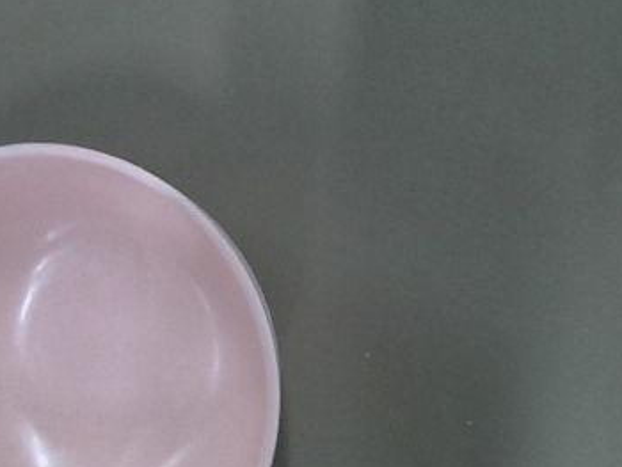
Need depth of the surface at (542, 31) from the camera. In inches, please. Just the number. 10.0
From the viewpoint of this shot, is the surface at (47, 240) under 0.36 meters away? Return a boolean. true
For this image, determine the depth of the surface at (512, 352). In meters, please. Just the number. 0.262
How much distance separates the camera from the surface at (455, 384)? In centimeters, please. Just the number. 26.6
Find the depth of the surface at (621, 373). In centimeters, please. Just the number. 25.6
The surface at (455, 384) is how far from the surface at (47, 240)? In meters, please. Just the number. 0.141
